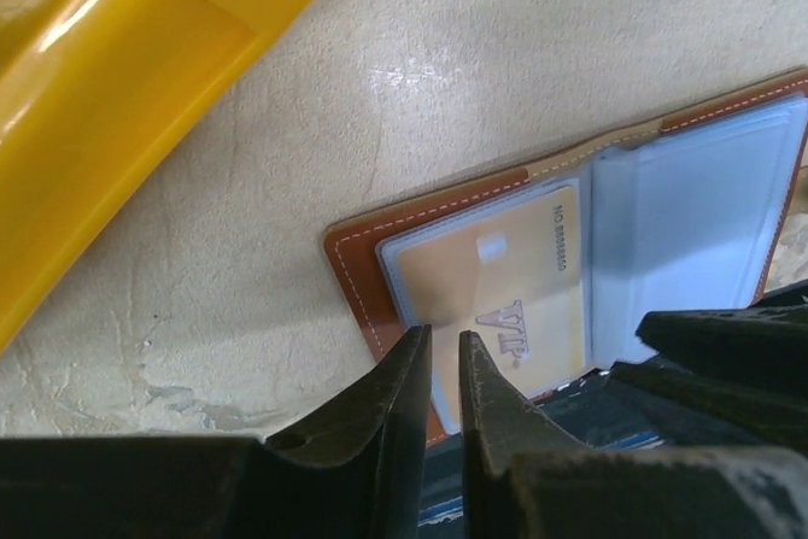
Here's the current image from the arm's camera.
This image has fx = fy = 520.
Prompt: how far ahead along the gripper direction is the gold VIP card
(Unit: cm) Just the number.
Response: 1.7

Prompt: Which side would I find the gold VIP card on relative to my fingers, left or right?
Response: right

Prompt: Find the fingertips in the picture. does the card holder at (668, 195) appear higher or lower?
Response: higher

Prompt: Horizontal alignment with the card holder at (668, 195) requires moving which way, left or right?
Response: right

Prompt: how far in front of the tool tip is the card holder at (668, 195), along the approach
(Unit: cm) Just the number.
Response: 3.6

